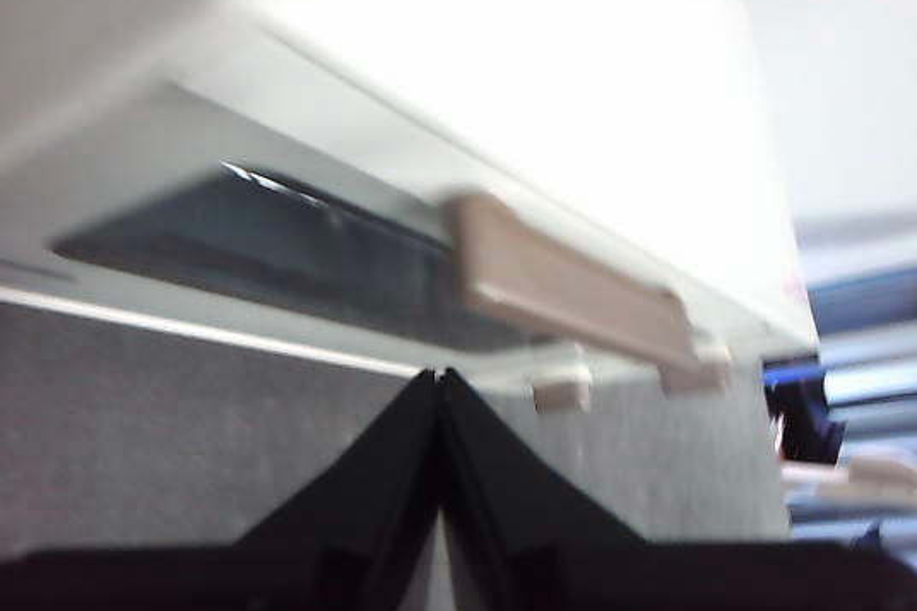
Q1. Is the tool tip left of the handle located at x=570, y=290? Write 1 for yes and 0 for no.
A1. 1

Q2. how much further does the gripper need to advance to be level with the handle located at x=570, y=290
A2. approximately 9.3 centimetres

